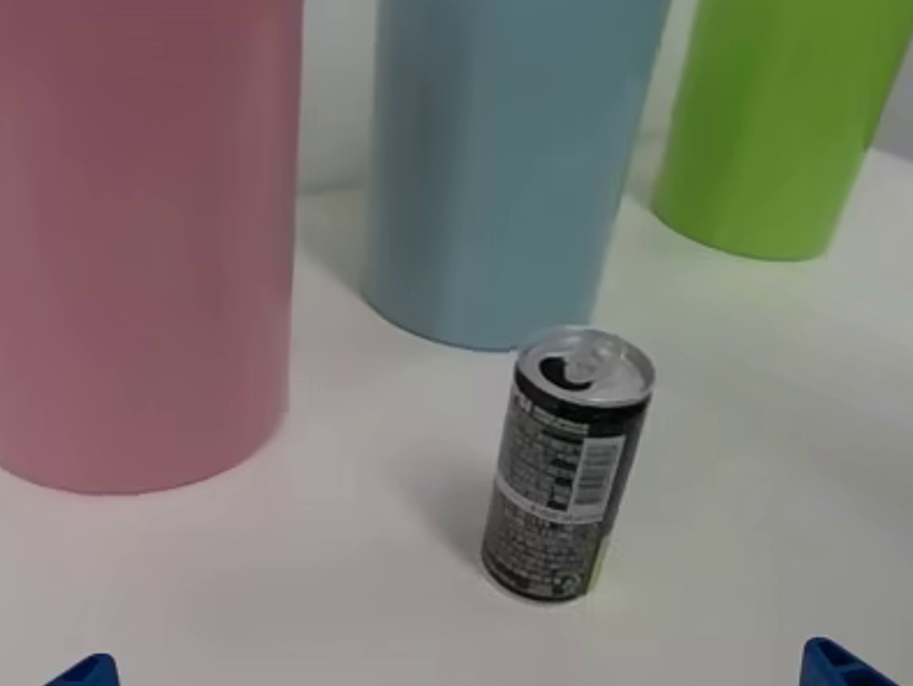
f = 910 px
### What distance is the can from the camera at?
Depth: 32.4cm.

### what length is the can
Maybe 11.3cm.

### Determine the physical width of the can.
About 5.0cm, judging by the image.

